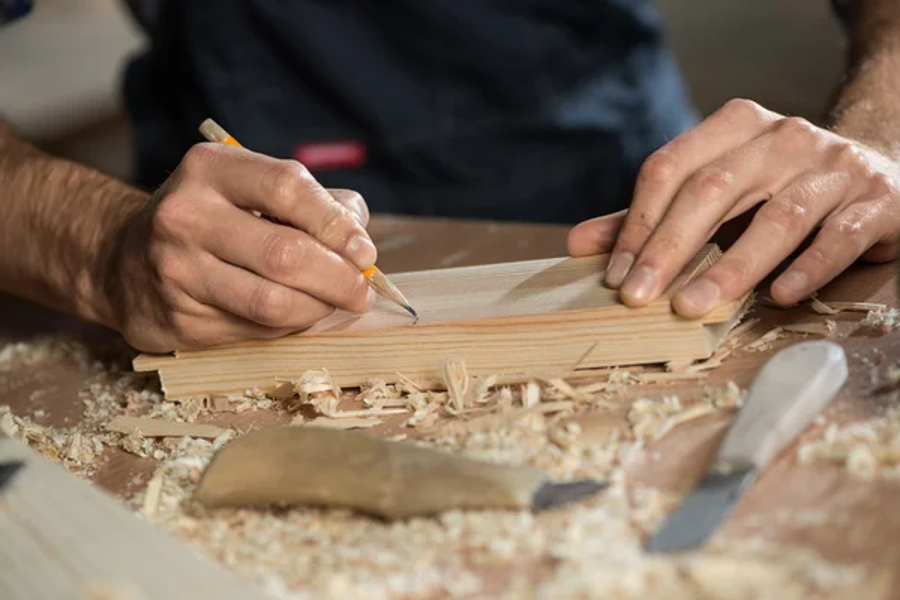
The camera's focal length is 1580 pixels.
[request] Teleop here, how wide is the hand tool located at column 372, row 477 so I can set the jaws in cm?
[reply] 3 cm
[request] Please tell me whether the pencil located at column 368, row 273 or the hand tool located at column 372, row 477 is farther from the camera.
[reply] The pencil
[request] Estimate depth: the wooden plank located at column 467, row 332. Use cm.
[reply] 68 cm
